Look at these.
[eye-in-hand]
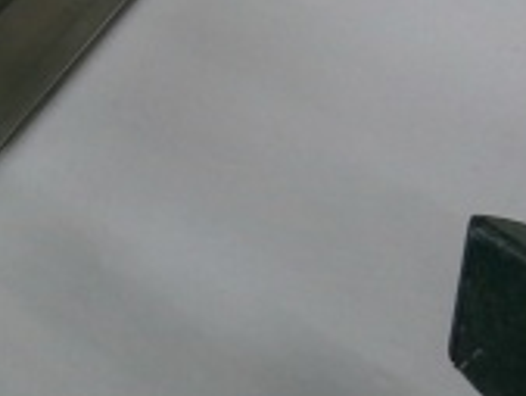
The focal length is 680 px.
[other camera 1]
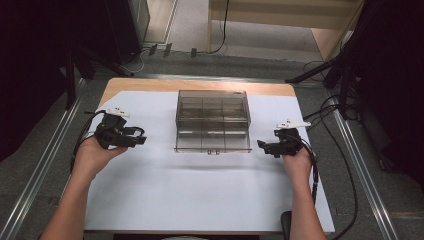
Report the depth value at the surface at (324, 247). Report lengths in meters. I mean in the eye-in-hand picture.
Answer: 0.155
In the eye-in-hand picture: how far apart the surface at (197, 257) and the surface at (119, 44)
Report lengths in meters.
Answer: 0.068
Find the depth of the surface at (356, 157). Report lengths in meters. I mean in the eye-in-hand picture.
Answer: 0.169
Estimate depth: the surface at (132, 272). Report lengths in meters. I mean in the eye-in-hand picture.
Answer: 0.147
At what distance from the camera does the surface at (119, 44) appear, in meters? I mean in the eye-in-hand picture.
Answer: 0.182
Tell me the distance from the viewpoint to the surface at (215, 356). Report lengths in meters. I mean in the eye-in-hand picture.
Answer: 0.139
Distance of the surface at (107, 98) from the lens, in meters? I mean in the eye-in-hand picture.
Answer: 0.172
